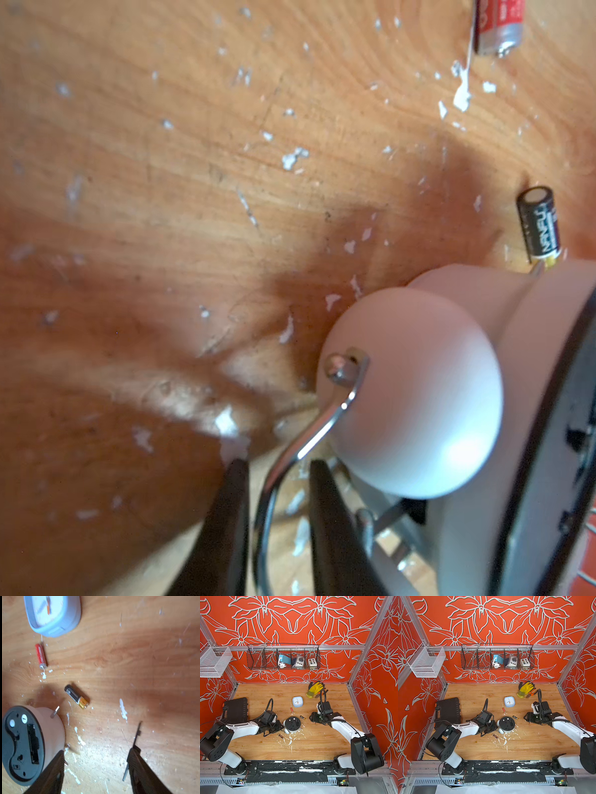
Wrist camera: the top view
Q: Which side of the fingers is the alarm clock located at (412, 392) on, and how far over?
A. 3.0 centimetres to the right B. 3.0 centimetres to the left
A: A. 3.0 centimetres to the right
